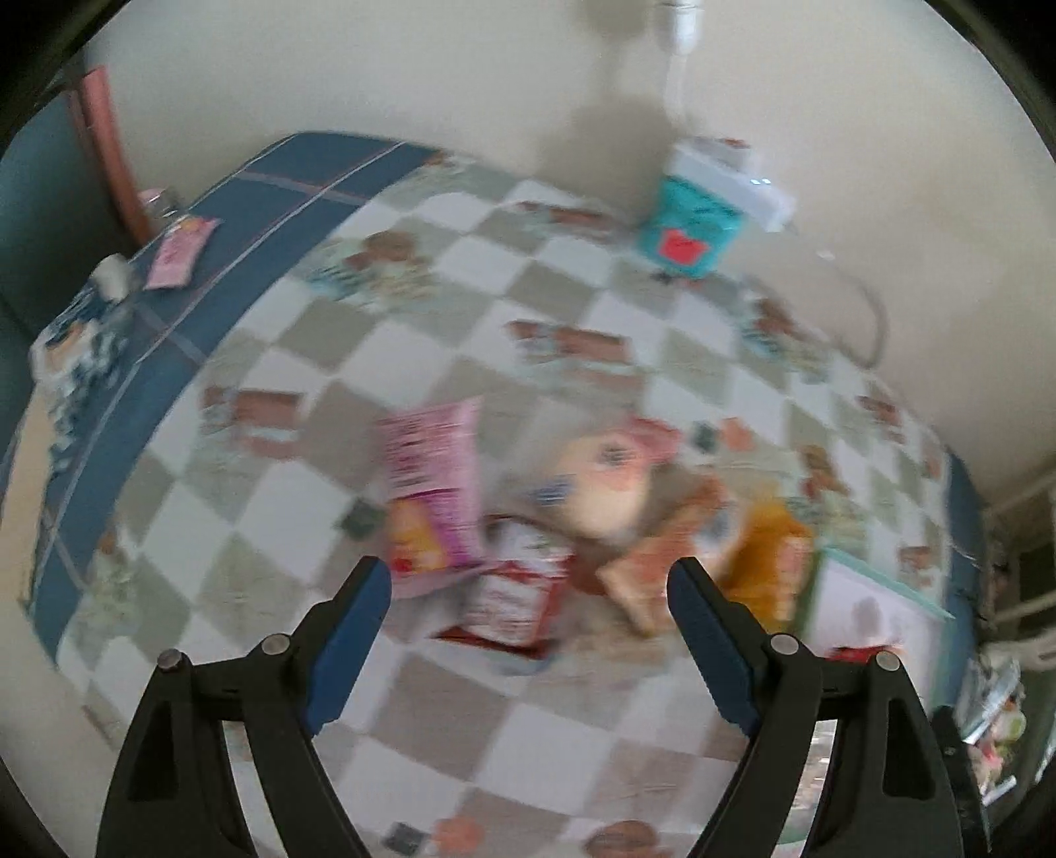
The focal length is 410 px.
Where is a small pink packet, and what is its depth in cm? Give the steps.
Pixel: (430, 445)
Edges: (390, 492), (479, 485)
Size in pixels = √((479 − 390)² + (492 − 485)²) = 89 px
Physical size ≈ 4.6 cm
Depth = focal length × physical size ÷ size in pixels = 410 × 4.6 ÷ 89 = 21.2 cm
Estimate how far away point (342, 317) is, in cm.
27.1
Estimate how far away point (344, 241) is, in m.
0.302
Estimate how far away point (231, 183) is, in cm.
33.1
